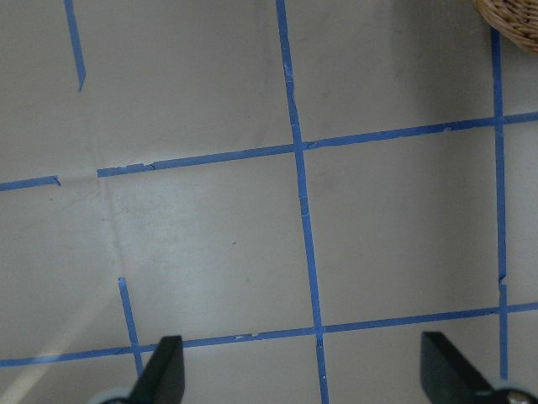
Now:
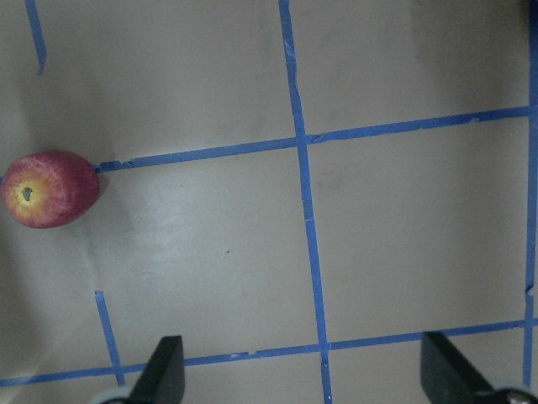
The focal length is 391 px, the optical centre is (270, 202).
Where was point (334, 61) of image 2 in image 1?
[326, 79]
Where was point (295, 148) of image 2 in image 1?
[293, 153]
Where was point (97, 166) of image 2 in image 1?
[124, 168]
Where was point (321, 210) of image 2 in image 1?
[315, 207]
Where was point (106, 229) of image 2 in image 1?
[130, 222]
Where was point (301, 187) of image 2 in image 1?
[298, 186]
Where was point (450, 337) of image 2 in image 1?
[432, 322]
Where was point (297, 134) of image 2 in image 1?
[294, 141]
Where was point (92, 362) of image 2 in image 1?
[113, 342]
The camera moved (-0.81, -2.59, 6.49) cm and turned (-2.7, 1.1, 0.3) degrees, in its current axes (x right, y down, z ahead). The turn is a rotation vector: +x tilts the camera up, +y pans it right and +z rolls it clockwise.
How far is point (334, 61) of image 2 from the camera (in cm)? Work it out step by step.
Match in image 1: (326, 79)
Lens distortion: small
Without the rotation = (326, 79) rotated by (2.7, -1.1, -0.3) degrees = (318, 58)
Parallax in x = 318 − 334 = -16 px
Pixels from centre = 318 − 270 = 48 px
Depth = (focal length × move right − pixels from centre × move ahead) / parallax = (391 × (-0.81) − 48 × 6.49) / (-16) = (-316.71 − 311.52) / (-16) = -628.23 / (-16) = 39.3 cm
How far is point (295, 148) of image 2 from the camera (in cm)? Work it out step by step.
Match in image 1: (293, 153)
Lens distortion: small
Without the rotation = (293, 153) rotated by (2.7, -1.1, -0.3) degrees = (285, 134)
Parallax in y = 134 − 148 = -14 px
Pixels from centre = 134 − 202 = -68 px
Depth = (focal length × move down − pixels from centre × move ahead) / parallax = (391 × (-2.59) − (-68) × 6.49) / (-14) = (-1012.69 − (-441.32)) / (-14) = -571.37 / (-14) = 40.8 cm
